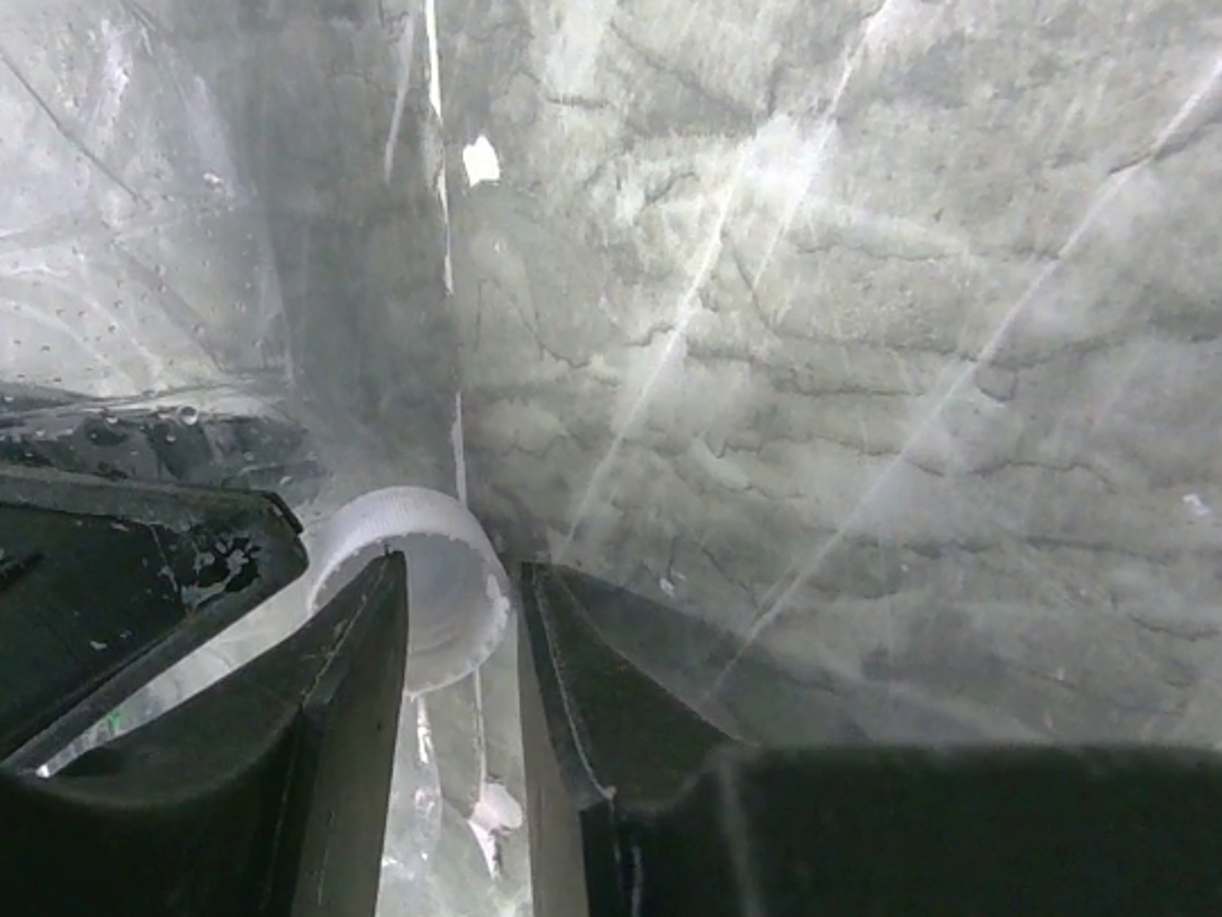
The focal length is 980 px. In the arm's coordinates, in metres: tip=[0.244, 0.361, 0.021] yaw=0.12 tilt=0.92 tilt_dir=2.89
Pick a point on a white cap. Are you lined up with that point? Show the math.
White cap: pixel (405, 518)
Going straight down, the gripper lands at: (476, 571)
Gap right in the picture ≈ -0.014 m
Gap up in the picture ≈ 0.004 m
Picture right, in the arm's axes = (cos(yaw), sin(yaw)) = (cos(0.12), sin(0.12)) = (0.993, 0.120)
Picture up, in the arm's axes = (-sin(yaw), cos(yaw)) = (-0.120, 0.993)
Move = gap right · picture right + gap up · picture up = -0.014 · (0.993, 0.120) + 0.004 · (-0.120, 0.993) = (-0.014, 0.002) m
New position = tip + move = (0.244, 0.361) + (-0.014, 0.002) = (0.230, 0.363) m
Length of the move = √((-0.014)² + 0.002²) = 0.014 m
Lined up (within 0.02 m)? 0.014 < 0.02, so yes
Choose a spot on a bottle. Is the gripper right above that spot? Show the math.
Bottle: pixel (39, 202)
Going straight down, the gripper lands at: (476, 571)
Gap right in the picture ≈ -0.034 m
Gap up in the picture ≈ 0.058 m
Picture right, in the arm's axes = (cos(yaw), sin(yaw)) = (cos(0.12), sin(0.12)) = (0.993, 0.120)
Picture up, in the arm's axes = (-sin(yaw), cos(yaw)) = (-0.120, 0.993)
Move = gap right · picture right + gap up · picture up = -0.034 · (0.993, 0.120) + 0.058 · (-0.120, 0.993) = (-0.041, 0.054) m
New position = tip + move = (0.244, 0.361) + (-0.041, 0.054) = (0.203, 0.415) m
Length of the move = √((-0.041)² + 0.054²) = 0.068 m
Lined up (within 0.02 m)? 0.068 ≥ 0.02, so no
